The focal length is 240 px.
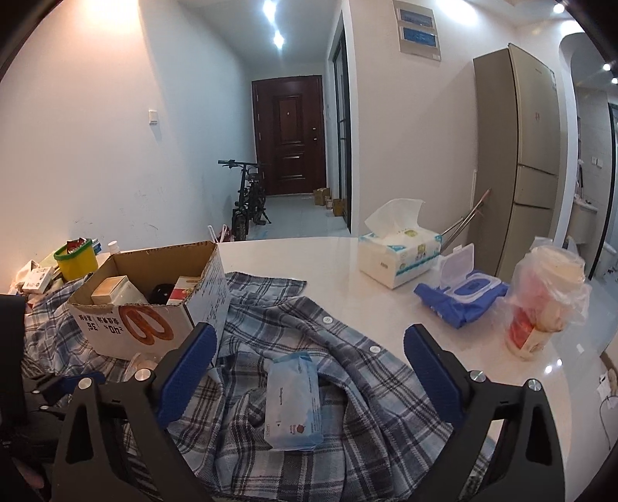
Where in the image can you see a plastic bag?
(545,301)

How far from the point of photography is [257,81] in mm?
3186

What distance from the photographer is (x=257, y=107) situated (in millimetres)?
3424

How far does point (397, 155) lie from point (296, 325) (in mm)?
1478

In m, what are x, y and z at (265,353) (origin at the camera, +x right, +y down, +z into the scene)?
(-0.045, 0.103, 0.237)

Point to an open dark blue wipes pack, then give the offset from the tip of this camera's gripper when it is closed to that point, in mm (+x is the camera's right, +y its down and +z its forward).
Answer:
(464, 297), offset (211, 18, 140)

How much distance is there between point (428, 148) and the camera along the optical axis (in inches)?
53.07

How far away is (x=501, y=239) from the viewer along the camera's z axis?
120.1 cm

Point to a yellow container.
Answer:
(77, 262)

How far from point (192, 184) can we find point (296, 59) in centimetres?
297.5

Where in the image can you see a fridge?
(518, 154)

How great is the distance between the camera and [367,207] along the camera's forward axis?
1.560 meters

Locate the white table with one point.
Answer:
[335,283]

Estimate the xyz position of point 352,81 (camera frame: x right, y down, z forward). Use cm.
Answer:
(30.3, -120.4, 127.1)

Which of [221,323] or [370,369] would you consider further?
[221,323]

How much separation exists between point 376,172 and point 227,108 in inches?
80.04

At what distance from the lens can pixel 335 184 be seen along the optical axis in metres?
3.313

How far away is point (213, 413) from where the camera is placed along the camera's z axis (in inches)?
6.67

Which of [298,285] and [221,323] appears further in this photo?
[298,285]

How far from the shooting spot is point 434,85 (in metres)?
1.126

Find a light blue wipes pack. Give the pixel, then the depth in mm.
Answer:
[294,402], 153 mm

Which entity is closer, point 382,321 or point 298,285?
point 382,321

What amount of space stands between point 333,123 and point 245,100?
4.625ft
